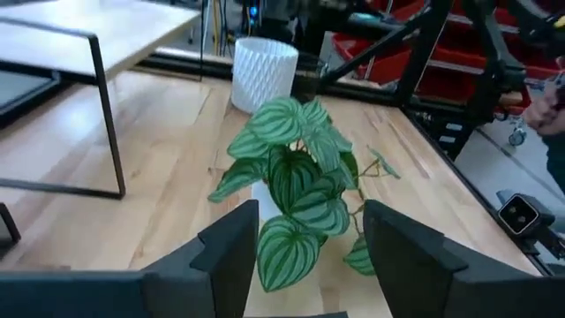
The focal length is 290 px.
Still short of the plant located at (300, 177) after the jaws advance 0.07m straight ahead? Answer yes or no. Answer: Yes.
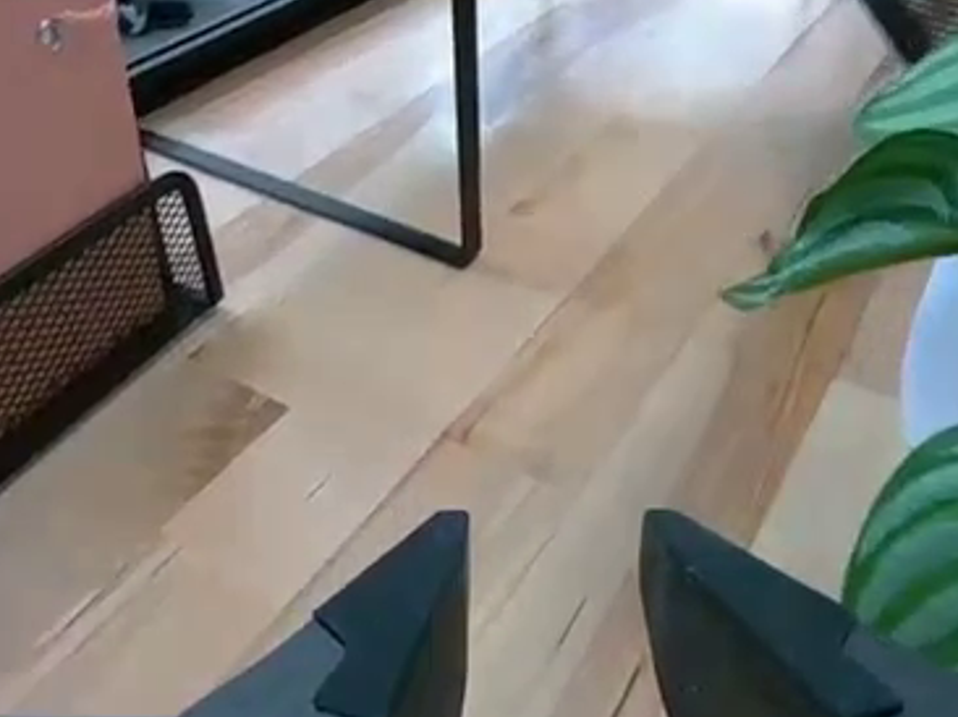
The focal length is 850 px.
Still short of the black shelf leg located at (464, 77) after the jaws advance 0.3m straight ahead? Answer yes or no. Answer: No.
